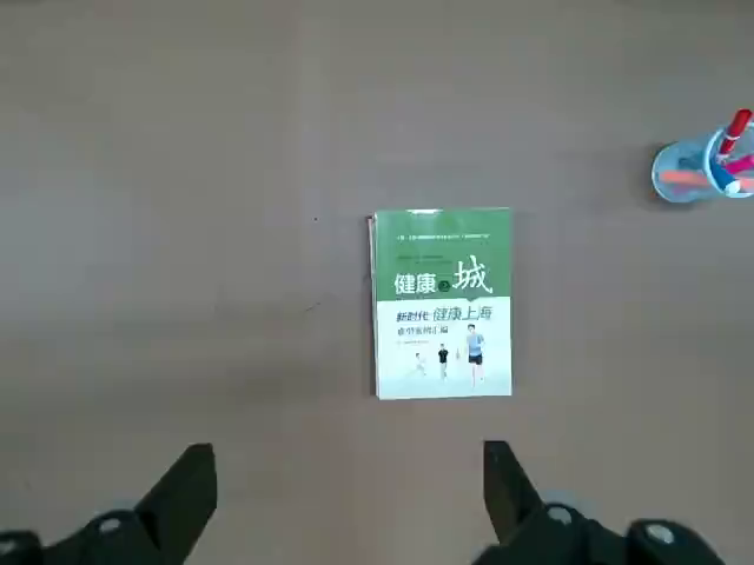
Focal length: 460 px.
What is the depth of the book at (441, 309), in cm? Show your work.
True size: about 23.7 cm
Endpoints: (439, 210), (444, 397)
Size in pixels = sqrt((444 - 439)^2 + (397 - 210)^2) = 187 px
Distance = focal length * true size / size in pixels = 460 * 23.7 / 187 = 58.3 cm
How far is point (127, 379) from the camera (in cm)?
60.0
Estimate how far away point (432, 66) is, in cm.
60.1
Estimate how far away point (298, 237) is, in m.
0.602
